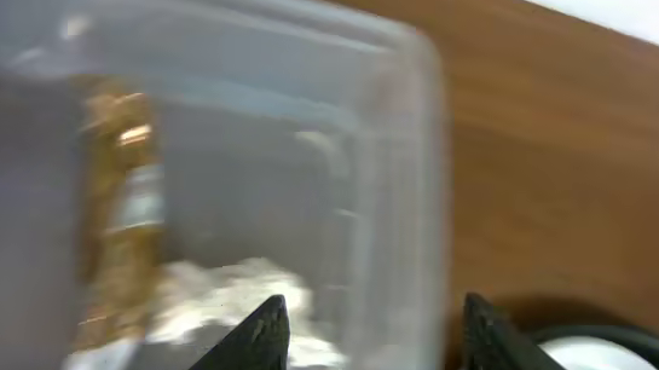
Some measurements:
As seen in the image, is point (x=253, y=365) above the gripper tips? No.
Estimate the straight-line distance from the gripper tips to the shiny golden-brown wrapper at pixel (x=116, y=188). Approximately 17.9 cm.
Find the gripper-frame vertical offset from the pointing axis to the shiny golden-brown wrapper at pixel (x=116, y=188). 2.4 cm down.
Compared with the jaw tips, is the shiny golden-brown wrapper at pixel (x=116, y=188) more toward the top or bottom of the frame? Top.
